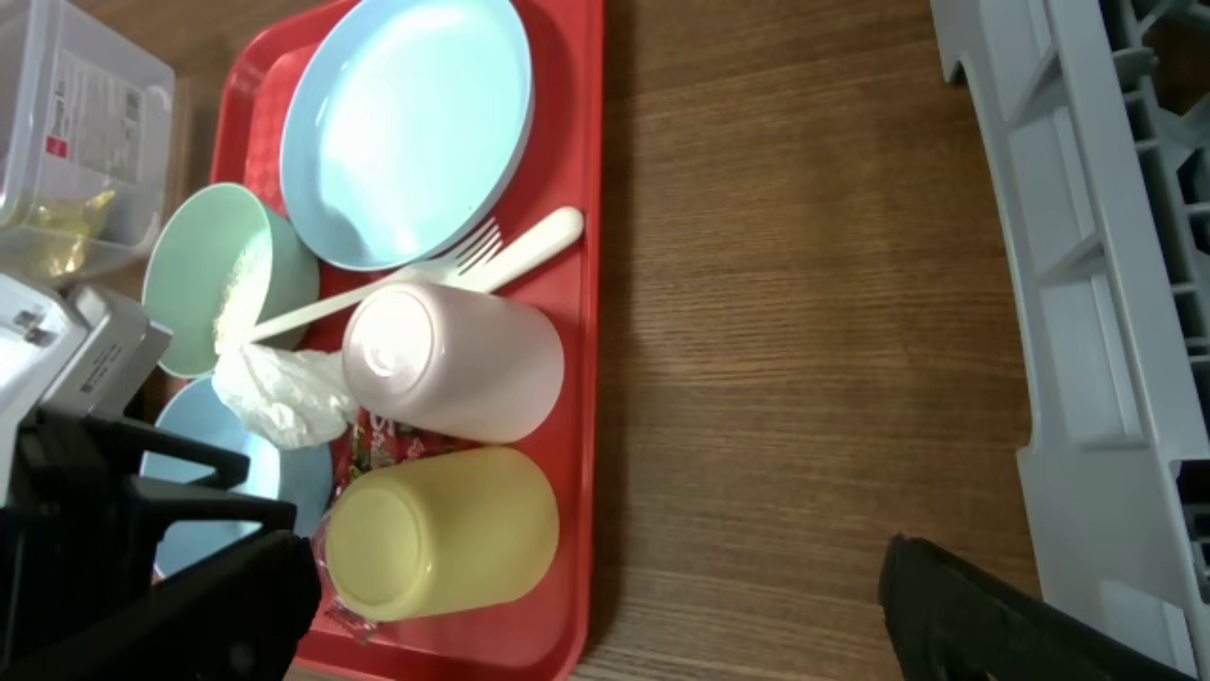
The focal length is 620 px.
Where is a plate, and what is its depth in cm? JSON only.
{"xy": [409, 116], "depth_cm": 37.7}
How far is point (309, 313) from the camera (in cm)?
35.0
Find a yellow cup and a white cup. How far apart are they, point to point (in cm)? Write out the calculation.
Yellow cup: pixel (443, 526), depth ≈ 22.9 cm
White cup: pixel (450, 352), depth ≈ 23.7 cm
Gap in the image plane ≈ 6.5 cm
Depth gap = 23.7 - 22.9 = 0.8 cm
Total distance = √(gap in the image plane² + depth gap²) = √(6.5² + 0.8²) = 6.5 cm
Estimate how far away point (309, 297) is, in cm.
36.5
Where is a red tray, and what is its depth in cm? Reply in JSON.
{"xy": [518, 640], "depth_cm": 29.3}
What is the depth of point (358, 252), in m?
0.368
